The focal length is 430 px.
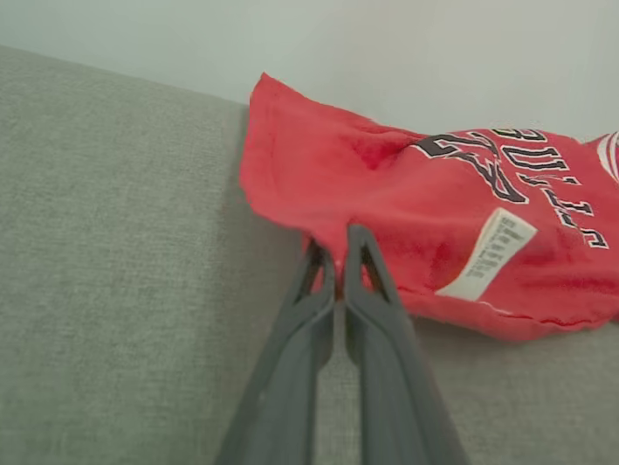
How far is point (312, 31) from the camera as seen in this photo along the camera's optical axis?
1.392 ft

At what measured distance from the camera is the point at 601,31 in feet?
1.519

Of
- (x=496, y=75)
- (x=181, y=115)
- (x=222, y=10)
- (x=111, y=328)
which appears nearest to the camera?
(x=111, y=328)

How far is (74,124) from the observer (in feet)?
0.708

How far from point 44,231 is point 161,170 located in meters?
0.062

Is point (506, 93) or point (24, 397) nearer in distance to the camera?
point (24, 397)

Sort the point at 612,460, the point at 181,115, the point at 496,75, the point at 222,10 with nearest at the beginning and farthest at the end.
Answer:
the point at 612,460 < the point at 181,115 < the point at 222,10 < the point at 496,75

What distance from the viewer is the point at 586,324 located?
0.704ft

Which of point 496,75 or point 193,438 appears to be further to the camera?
point 496,75

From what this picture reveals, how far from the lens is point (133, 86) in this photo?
27.3cm

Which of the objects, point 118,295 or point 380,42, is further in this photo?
point 380,42

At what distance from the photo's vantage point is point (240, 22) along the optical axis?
0.410m

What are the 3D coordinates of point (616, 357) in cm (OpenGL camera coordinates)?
(15.2, -6.2, -20.5)

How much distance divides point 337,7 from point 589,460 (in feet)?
1.350

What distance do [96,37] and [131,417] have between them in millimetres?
400

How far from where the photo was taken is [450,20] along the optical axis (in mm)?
434

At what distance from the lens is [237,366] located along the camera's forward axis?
141 mm

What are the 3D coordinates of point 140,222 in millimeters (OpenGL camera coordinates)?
(-68, 4, -174)

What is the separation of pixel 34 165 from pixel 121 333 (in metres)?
0.095

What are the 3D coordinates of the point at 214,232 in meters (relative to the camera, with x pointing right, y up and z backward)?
(-0.040, 0.000, -0.182)

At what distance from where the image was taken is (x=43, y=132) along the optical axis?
7.99 inches

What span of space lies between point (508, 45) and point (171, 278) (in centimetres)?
47.1

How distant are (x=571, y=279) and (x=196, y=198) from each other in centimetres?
19.9
